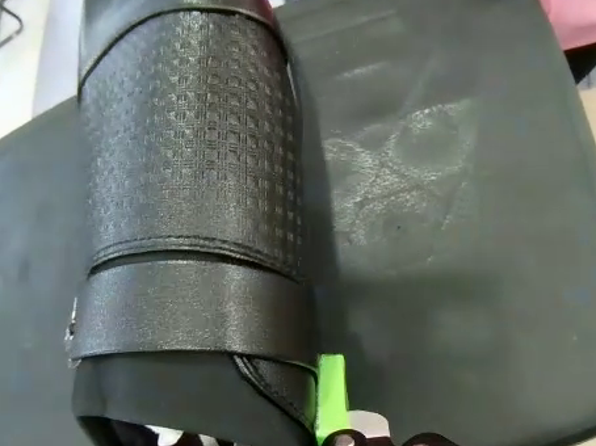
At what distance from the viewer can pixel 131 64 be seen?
122 millimetres

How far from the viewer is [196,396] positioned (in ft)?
0.317

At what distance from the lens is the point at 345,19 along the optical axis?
0.224 meters

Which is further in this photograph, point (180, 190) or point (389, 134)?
point (389, 134)

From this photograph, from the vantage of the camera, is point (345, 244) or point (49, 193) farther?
point (49, 193)

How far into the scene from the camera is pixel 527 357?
0.667 feet

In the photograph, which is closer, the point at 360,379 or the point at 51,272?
the point at 360,379

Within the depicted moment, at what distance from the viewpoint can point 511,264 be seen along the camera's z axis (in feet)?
0.678

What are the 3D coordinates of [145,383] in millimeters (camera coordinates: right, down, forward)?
(-33, 35, 96)

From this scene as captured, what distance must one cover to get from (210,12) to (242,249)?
0.068m

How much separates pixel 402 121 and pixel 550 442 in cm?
17.6

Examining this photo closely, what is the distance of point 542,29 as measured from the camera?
205 millimetres

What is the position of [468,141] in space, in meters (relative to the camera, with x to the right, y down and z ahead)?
(0.079, -0.039, 0.212)

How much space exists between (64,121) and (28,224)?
2.54 inches

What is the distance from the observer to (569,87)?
7.96 inches

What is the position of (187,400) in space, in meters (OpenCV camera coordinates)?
(-0.024, 0.038, 0.096)

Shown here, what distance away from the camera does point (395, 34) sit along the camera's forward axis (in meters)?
0.219

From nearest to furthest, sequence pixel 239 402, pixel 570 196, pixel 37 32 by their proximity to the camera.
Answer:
pixel 239 402
pixel 570 196
pixel 37 32

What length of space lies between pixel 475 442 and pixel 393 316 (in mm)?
77

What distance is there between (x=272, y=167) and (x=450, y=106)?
0.126 meters

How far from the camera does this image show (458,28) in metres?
0.213

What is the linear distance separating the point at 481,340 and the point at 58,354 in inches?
9.03

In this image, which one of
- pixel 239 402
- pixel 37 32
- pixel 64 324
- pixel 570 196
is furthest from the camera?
pixel 37 32
